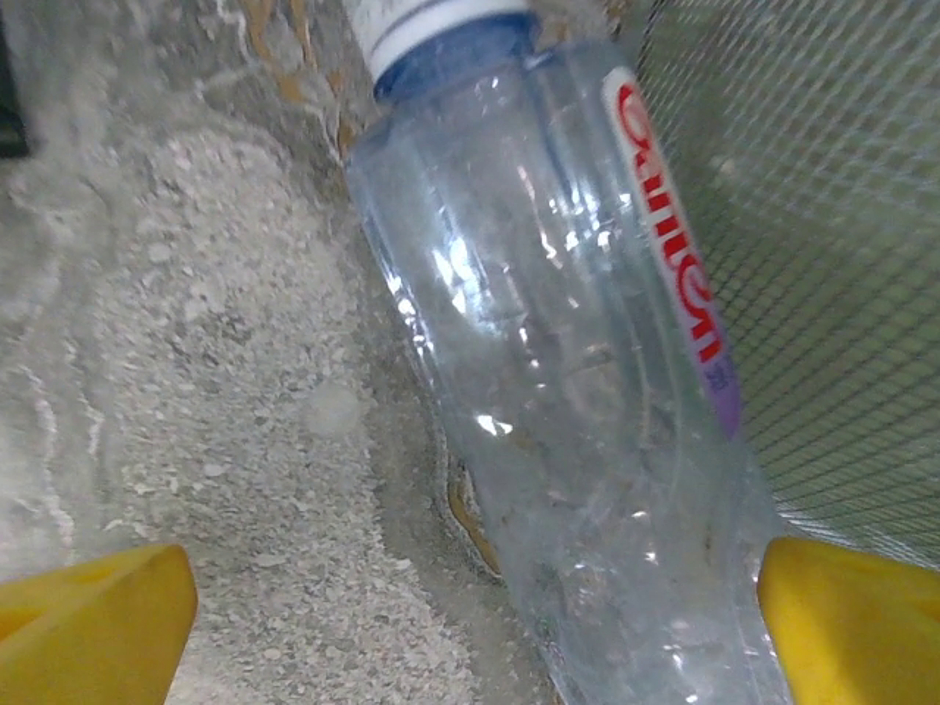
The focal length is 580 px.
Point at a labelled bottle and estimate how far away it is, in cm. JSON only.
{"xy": [514, 191], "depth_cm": 9.1}
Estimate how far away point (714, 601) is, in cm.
10.1
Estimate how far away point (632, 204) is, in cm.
9.1
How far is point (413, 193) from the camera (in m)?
0.10
